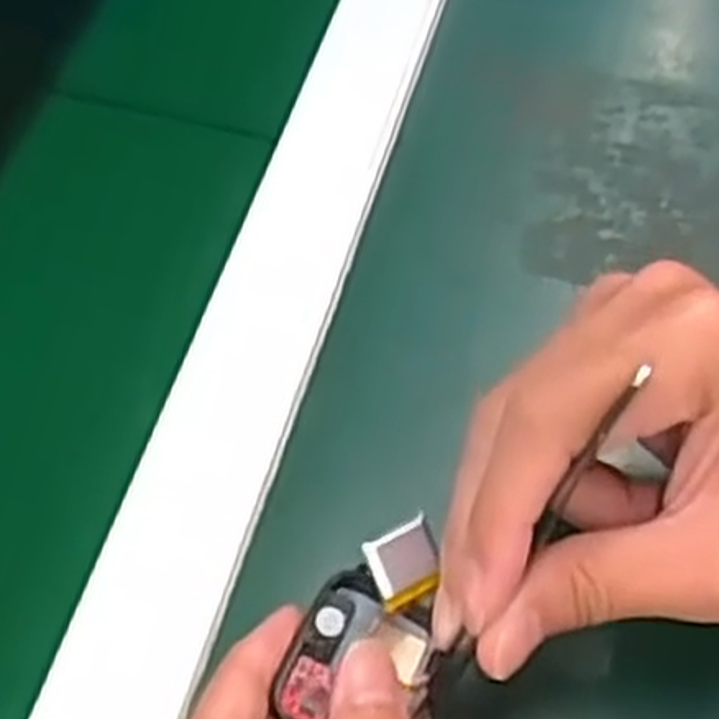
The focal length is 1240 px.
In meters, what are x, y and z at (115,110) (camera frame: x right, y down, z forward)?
(-0.093, -0.096, 0.477)

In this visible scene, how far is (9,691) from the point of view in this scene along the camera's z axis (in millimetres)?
371

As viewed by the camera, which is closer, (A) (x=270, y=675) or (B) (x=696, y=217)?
(A) (x=270, y=675)

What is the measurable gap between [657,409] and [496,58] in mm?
235

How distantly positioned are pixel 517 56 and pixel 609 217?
0.086 meters

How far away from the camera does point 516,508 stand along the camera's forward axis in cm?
28.6

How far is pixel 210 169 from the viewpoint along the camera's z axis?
473 mm

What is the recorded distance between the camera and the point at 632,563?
0.300 m

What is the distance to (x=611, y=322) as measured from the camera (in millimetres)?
298

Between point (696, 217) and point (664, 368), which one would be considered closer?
point (664, 368)

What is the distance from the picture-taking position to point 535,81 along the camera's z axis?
1.545ft

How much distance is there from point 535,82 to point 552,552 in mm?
229

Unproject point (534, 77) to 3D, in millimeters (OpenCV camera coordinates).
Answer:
(68, -110, 472)

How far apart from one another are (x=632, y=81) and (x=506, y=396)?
8.78 inches

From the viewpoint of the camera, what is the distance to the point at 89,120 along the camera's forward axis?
47.5 cm

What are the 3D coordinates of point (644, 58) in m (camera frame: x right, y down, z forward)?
(0.113, -0.119, 0.478)

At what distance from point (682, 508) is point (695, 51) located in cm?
24.1

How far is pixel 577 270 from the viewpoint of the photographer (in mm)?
426

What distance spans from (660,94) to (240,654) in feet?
0.897

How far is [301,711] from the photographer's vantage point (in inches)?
12.50
